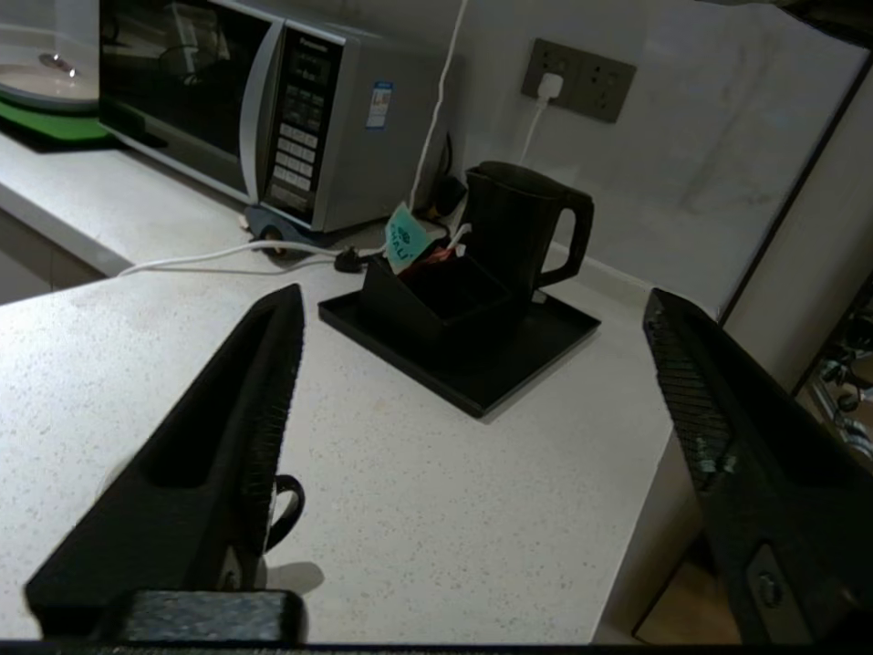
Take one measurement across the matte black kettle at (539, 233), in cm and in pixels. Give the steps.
Physical size ≈ 18.1 cm
Edges: (462, 221), (588, 242)
Apparent size = √((588 − 462)² + (242 − 221)²) = 128 px
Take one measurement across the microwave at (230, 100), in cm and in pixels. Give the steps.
Physical size ≈ 53.4 cm
Edges: (99, 65), (420, 151)
Apparent size = √((420 − 99)² + (151 − 65)²) = 332 px
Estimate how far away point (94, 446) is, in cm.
45.5
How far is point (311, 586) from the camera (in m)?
0.404
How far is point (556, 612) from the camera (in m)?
0.441
